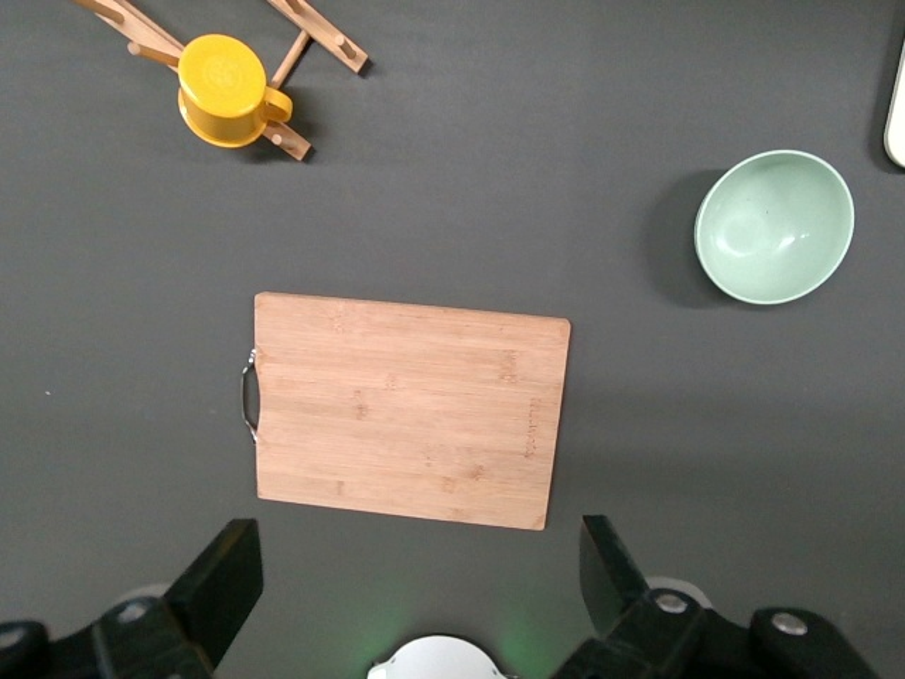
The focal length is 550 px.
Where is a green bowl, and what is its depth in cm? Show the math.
Pixel: (774, 225)
Opposite edges: (742, 162), (807, 292)
Span in pixels = √((807 − 742)² + (292 − 162)²) = 145 px
Physical span ≈ 13.3 cm
Distance from the camera = focal length × physical span / span in pixels = 550 × 13.3 / 145 = 50.4 cm
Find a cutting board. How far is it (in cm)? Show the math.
Pixel: (403, 409)
Opposite edges: (261, 396), (558, 425)
Span in pixels = √((558 − 261)² + (425 − 396)²) = 298 px
Physical span ≈ 32.4 cm
Distance from the camera = focal length × physical span / span in pixels = 550 × 32.4 / 298 = 59.8 cm
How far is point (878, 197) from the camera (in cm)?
52.0
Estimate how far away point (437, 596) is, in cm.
65.2
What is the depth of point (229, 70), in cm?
44.5
